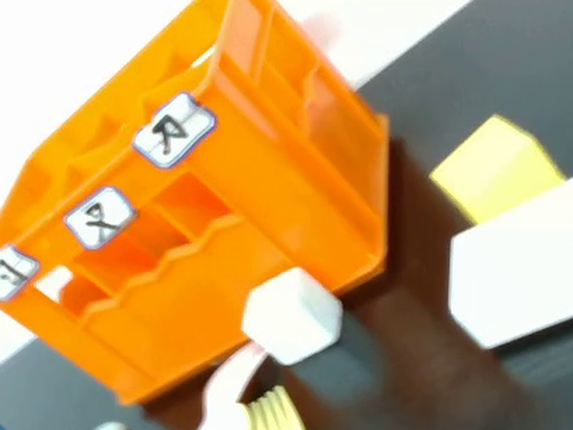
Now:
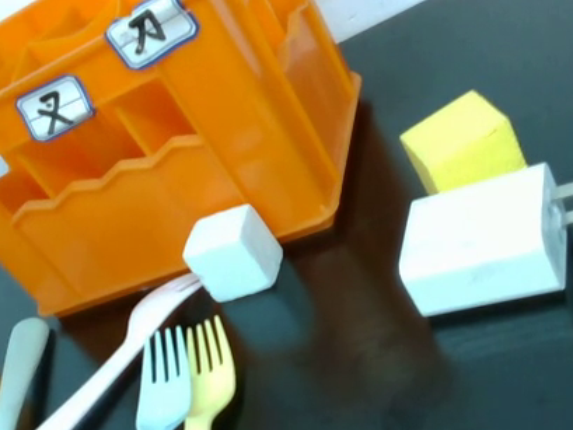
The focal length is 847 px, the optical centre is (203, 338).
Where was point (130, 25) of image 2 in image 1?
[154, 131]
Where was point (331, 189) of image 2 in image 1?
[375, 235]
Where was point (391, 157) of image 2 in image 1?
[432, 189]
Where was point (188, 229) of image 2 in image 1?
[243, 301]
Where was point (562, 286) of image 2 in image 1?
out of view
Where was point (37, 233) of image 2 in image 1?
[105, 330]
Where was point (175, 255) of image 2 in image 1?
[237, 327]
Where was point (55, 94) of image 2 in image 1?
[98, 206]
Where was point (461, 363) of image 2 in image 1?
[533, 390]
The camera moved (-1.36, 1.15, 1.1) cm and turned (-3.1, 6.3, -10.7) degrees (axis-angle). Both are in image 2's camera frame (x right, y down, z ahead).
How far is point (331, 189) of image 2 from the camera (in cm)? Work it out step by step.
Match in image 1: (375, 235)
Lens distortion: small
Without the rotation = (375, 235) rotated by (3.1, -6.3, 10.7) degrees = (301, 215)
Parallax in x = 301 - 331 = -30 px
Pixels from centre = 301 - 203 = 98 px
Depth = (focal length * move right - pixels from centre * move ahead) / parallax = (847 * (-1.36) - 98 * 1.1) / (-30) = (-1151.92 - 107.8) / (-30) = -1259.72 / (-30) = 42.0 cm
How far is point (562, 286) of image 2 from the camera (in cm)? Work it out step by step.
Match in image 1: out of view, so can't triangulate
Depth: about 31.4 cm
